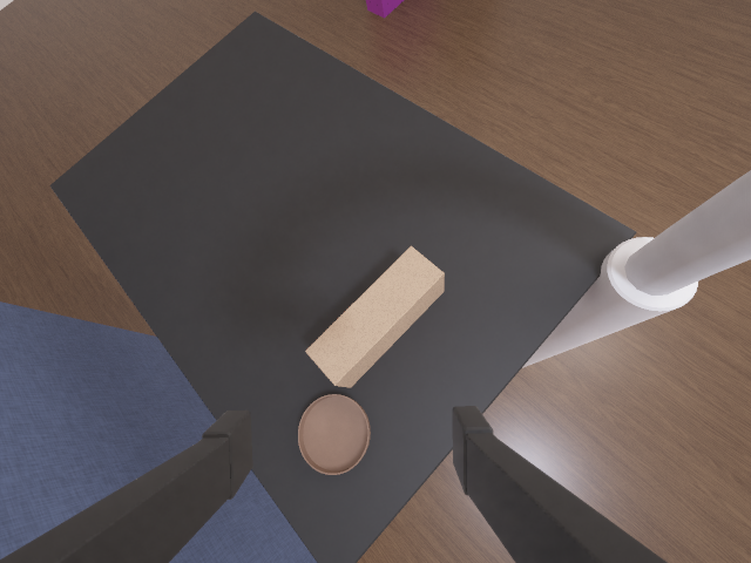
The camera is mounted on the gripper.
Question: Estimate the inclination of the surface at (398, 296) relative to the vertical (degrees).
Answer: Roughly 90 degrees

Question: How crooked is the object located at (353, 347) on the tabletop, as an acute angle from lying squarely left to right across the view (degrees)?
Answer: Roughly 44 degrees

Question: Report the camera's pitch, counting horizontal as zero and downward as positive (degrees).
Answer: Roughly 68 degrees

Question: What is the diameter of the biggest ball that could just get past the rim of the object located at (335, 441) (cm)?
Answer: Roughly 8.3cm

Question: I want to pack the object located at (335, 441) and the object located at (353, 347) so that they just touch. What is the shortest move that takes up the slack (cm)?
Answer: Roughly 1.0cm

